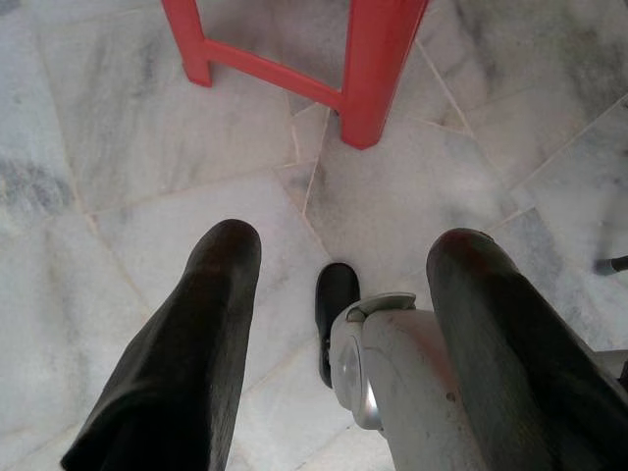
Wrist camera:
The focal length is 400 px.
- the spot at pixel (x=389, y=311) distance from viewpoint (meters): 0.254
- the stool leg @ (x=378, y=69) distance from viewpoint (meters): 0.434
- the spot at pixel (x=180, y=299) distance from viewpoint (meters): 0.068
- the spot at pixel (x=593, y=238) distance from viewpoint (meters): 0.663
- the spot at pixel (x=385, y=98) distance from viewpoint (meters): 0.511
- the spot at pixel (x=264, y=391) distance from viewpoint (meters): 0.634
